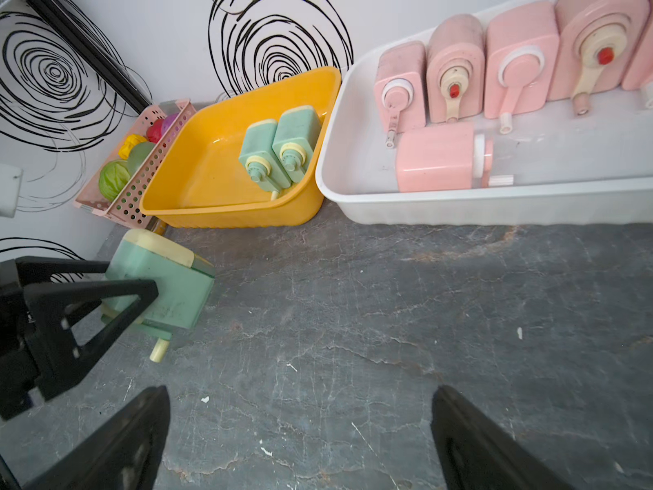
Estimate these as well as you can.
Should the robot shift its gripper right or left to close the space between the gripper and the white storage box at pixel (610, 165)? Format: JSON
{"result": "right"}
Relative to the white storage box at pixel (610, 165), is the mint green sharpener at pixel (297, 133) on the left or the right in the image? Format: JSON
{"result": "left"}
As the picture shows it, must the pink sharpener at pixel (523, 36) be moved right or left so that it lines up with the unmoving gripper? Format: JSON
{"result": "left"}
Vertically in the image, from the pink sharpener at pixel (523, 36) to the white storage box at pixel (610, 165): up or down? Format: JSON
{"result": "down"}
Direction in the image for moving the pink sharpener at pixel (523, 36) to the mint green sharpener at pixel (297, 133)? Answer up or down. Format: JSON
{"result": "down"}
